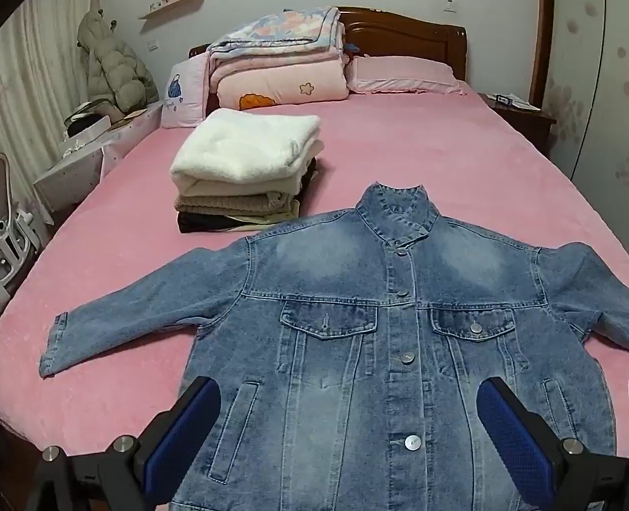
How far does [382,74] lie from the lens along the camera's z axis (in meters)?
1.42

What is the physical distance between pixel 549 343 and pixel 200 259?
0.56 metres

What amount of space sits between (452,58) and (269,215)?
1.73m

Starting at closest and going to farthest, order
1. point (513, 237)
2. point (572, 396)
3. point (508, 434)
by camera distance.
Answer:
point (508, 434), point (572, 396), point (513, 237)

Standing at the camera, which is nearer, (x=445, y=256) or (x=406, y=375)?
(x=406, y=375)

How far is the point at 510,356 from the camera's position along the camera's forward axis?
30.5cm

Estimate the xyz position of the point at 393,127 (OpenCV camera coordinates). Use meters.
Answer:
(0.266, -0.455, 0.981)

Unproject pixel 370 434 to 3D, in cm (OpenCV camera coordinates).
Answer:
(5.4, 18.1, 26.6)

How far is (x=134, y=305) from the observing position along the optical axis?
1.549ft

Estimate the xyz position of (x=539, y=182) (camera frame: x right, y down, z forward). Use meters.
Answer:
(0.602, -0.223, 0.651)

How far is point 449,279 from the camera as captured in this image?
1.417 ft

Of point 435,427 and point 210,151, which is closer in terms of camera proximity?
point 435,427

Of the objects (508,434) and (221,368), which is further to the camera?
(221,368)

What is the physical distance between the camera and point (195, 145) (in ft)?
1.84

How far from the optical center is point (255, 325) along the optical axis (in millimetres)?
400

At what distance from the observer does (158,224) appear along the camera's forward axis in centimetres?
67.7

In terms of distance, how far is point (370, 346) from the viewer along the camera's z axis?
1.186 feet

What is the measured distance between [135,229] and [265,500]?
26.88 inches

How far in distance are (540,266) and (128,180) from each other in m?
1.25

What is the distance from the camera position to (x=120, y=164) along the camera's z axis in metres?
1.16

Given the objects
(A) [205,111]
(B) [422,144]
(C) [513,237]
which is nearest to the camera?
(C) [513,237]

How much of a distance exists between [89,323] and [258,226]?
1.272 feet

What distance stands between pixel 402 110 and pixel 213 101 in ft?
3.04
